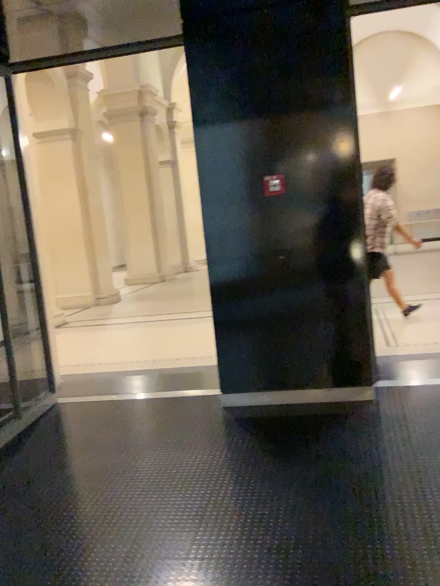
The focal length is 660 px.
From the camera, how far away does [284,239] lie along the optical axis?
4.35 meters

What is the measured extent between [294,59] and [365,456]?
8.02 ft

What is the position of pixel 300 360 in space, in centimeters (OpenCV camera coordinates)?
(53, 45, 441)

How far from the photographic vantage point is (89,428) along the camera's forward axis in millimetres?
4287

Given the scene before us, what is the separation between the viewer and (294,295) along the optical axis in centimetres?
437

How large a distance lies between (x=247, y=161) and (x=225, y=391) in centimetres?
156

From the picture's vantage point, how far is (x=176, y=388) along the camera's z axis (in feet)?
16.3

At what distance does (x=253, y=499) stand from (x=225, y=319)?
1529mm

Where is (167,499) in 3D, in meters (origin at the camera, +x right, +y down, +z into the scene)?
(-0.26, 1.02, 3.23)

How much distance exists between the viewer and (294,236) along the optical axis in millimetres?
4323

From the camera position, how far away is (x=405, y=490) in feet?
10.1

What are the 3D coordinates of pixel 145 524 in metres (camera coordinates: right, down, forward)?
(-0.34, 1.07, 3.01)

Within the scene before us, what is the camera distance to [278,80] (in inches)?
166

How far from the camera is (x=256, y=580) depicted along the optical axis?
98.2 inches

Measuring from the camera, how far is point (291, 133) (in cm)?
425

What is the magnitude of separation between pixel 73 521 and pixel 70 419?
4.61 feet

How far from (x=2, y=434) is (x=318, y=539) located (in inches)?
88.9
